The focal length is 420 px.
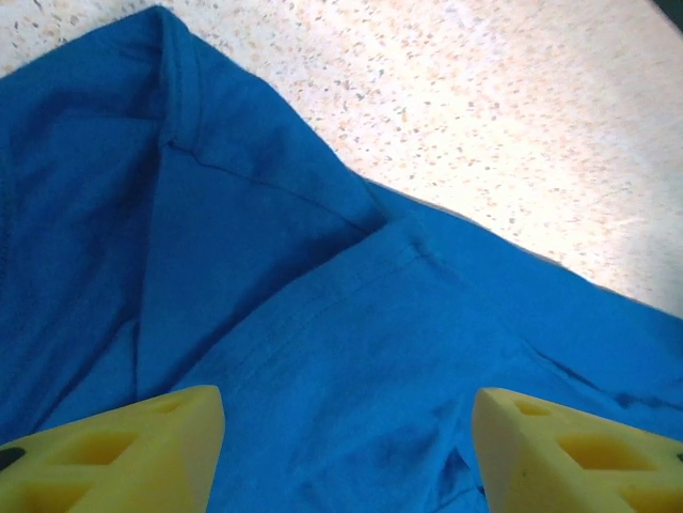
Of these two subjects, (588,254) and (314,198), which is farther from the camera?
(588,254)

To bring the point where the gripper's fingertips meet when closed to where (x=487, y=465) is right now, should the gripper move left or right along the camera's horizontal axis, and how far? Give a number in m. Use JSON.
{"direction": "right", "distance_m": 0.029}

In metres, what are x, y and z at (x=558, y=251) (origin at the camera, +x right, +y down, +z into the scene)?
(0.158, -0.003, 0.300)

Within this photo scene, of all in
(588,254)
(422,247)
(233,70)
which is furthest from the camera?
(588,254)

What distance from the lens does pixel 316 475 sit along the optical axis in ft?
0.570

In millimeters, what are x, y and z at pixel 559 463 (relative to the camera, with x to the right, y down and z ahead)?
(32, 31, 61)

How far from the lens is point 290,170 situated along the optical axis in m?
0.192

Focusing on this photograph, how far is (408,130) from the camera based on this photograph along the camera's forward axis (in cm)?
24.6

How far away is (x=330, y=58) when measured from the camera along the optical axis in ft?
0.743

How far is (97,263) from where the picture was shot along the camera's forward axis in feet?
0.495

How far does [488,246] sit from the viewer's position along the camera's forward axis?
0.255 m

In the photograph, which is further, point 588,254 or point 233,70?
point 588,254

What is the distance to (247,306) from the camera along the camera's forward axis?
17.3 cm

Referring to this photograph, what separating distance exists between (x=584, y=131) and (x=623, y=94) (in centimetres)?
9.5

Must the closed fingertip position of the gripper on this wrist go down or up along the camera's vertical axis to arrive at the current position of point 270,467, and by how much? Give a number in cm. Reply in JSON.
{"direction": "down", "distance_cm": 4.9}

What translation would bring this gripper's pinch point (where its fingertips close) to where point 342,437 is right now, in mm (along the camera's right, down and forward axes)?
(-1, 44, 85)

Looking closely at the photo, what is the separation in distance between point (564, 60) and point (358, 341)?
0.317m

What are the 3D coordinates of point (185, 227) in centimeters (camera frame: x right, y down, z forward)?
(-6.3, -1.2, 16.7)

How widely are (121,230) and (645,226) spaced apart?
1.366 feet

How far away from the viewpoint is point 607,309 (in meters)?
0.306

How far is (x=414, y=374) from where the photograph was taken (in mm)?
198

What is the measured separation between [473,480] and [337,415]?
91 mm

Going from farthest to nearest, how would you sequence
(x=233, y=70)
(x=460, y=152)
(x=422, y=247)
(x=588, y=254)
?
(x=588, y=254) → (x=460, y=152) → (x=422, y=247) → (x=233, y=70)

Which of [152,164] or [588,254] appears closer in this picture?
[152,164]

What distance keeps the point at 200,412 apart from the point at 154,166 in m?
0.118

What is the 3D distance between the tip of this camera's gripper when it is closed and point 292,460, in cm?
9.1

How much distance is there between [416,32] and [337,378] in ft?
0.719
